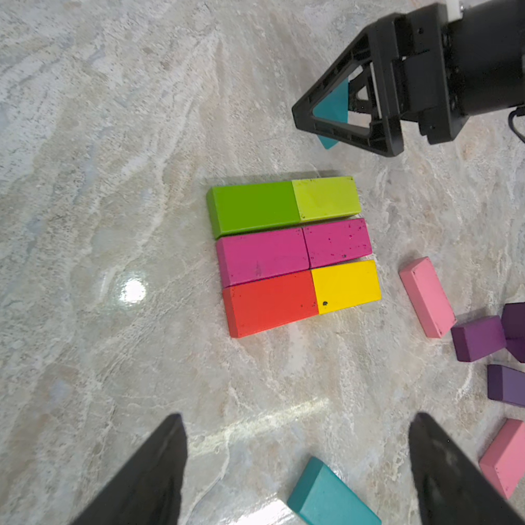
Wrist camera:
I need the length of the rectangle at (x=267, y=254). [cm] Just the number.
6.2
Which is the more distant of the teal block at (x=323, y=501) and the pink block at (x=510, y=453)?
pink block
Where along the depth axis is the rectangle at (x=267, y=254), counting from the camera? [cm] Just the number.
23.1
